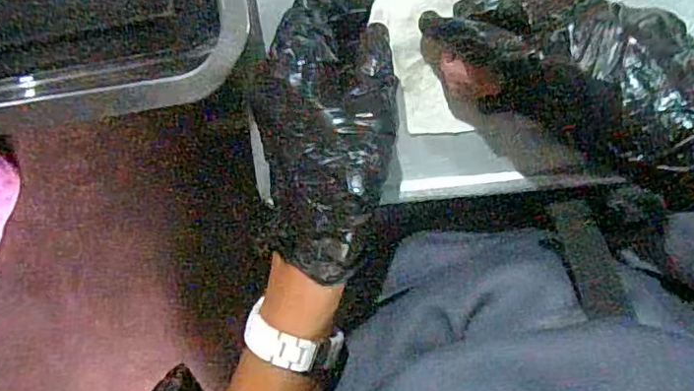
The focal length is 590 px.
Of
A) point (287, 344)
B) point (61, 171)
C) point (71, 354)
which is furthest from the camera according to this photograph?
point (71, 354)

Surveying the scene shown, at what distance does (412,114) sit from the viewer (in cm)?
33.4

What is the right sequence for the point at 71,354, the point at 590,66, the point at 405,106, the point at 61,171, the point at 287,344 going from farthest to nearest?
1. the point at 71,354
2. the point at 61,171
3. the point at 405,106
4. the point at 287,344
5. the point at 590,66

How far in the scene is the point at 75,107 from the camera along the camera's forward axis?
3.375 ft

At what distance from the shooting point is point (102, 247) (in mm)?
1155

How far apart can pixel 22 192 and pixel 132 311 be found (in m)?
0.307

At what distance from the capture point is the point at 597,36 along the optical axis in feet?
0.818

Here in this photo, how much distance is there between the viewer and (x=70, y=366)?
1203 mm

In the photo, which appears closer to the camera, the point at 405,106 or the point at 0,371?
the point at 405,106

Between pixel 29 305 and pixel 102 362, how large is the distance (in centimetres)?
17.7

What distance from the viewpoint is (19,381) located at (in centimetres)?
117.9

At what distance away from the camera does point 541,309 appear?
0.954ft

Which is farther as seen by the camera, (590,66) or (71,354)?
(71,354)

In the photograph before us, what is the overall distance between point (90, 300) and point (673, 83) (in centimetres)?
114.5

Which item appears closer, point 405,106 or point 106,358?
point 405,106

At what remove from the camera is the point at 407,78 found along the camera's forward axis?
32.9 cm

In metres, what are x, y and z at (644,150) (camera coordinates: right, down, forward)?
(0.138, -0.021, 0.267)

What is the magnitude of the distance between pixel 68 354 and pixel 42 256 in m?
0.204

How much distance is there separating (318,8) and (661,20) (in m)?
0.160

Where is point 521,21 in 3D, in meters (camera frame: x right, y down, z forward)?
(0.083, -0.083, 0.270)

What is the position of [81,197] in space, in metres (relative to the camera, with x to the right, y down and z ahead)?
(-0.487, 0.000, 1.108)

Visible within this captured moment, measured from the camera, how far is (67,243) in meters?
1.135

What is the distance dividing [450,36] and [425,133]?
0.200 ft
